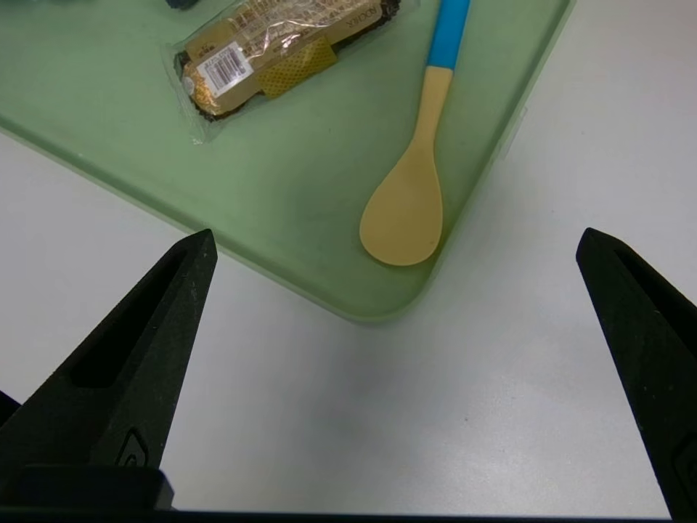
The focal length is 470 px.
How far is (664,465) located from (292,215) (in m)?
0.210

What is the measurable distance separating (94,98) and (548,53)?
26.3 cm

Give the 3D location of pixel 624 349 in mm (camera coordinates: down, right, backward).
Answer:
(18, 57, -96)

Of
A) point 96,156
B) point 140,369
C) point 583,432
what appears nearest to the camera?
point 140,369

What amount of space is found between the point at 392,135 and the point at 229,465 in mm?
202

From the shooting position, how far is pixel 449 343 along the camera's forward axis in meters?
0.245

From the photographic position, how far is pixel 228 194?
270mm

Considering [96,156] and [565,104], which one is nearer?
[565,104]

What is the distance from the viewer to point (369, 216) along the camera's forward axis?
247mm

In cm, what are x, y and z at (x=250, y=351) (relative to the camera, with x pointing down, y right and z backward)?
(5.0, -5.4, -26.2)

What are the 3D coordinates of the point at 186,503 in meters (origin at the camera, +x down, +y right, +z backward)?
(0.135, -0.090, -0.262)

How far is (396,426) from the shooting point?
9.69 inches

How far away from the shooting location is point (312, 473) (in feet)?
0.825

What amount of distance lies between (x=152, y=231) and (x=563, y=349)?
0.771 feet

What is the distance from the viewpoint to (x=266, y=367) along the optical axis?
26.0cm

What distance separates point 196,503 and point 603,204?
27.1cm

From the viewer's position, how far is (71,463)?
0.060m

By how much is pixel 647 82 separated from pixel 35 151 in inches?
13.92

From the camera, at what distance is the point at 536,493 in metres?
0.232

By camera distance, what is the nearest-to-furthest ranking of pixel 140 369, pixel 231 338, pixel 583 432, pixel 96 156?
pixel 140 369 → pixel 583 432 → pixel 231 338 → pixel 96 156

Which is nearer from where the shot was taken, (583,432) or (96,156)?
(583,432)

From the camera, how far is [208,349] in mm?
266

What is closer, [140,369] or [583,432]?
[140,369]
